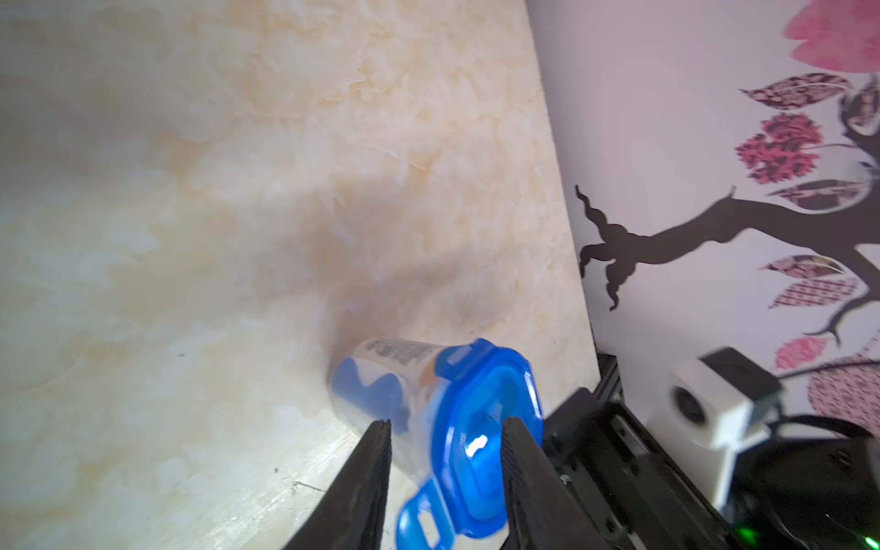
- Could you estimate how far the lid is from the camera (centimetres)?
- approx. 16.6 centimetres
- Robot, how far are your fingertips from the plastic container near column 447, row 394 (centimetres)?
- approx. 5.7 centimetres
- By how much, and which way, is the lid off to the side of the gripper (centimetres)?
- right: 2.6 centimetres
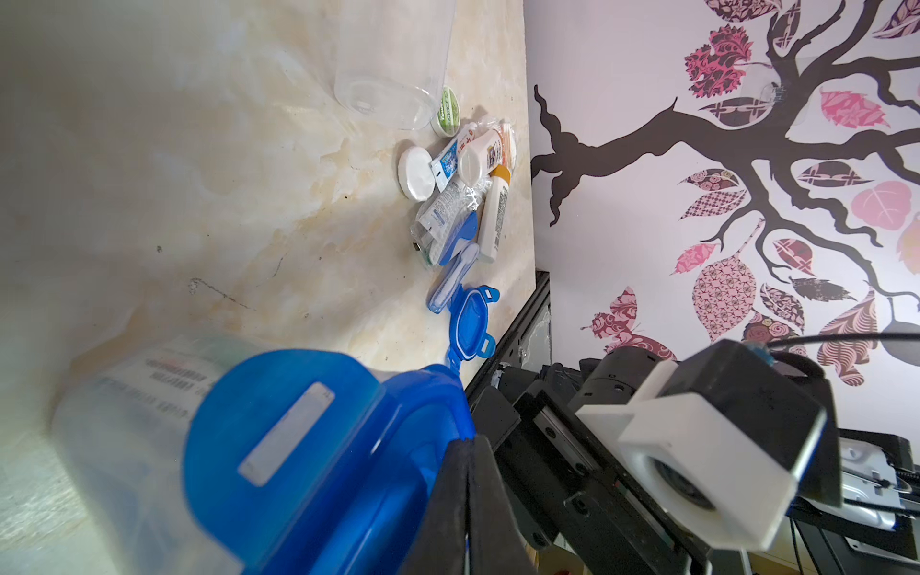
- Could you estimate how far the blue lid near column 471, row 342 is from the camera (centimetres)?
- approx. 42.5 centimetres
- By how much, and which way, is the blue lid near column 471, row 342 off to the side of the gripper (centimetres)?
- right: 1.0 centimetres
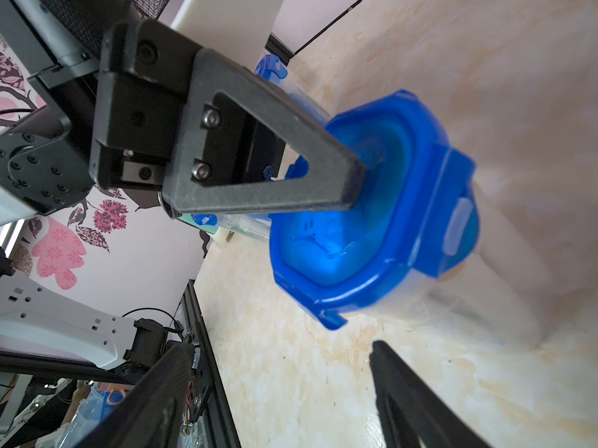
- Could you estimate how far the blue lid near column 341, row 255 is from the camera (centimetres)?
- approx. 9.1 centimetres
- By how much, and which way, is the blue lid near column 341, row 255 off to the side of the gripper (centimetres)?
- right: 2.2 centimetres
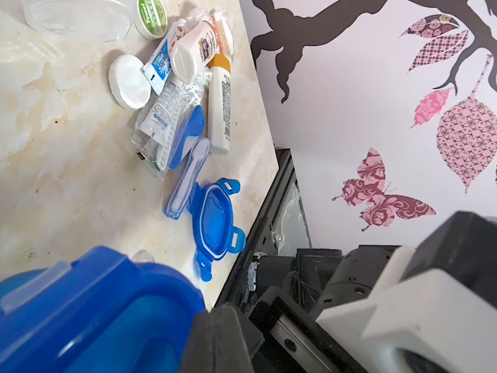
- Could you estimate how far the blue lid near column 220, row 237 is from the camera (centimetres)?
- approx. 41.5 centimetres
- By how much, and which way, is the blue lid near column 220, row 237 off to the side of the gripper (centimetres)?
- right: 1.4 centimetres
